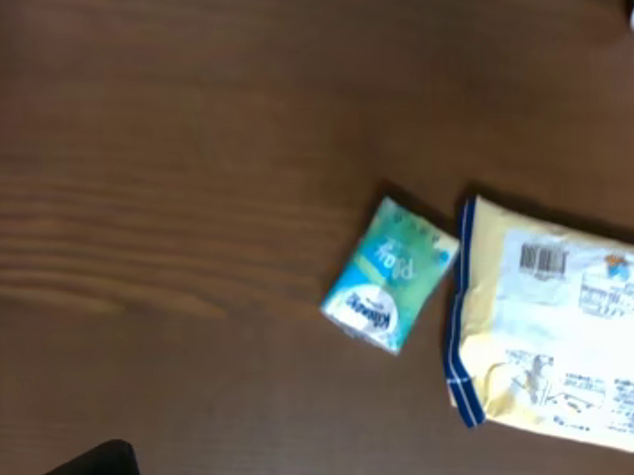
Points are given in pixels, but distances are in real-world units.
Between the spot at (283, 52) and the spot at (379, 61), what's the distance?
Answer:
approx. 61 millimeters
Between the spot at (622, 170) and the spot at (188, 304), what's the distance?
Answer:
approx. 281 millimeters
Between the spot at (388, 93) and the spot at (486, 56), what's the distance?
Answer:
approx. 69 millimeters
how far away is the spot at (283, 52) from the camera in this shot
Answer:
approx. 382 millimeters
